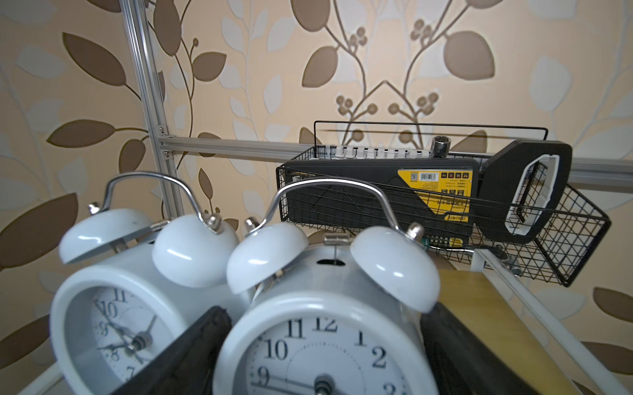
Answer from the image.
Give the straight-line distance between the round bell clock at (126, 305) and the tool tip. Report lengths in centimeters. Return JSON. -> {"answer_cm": 9.1}
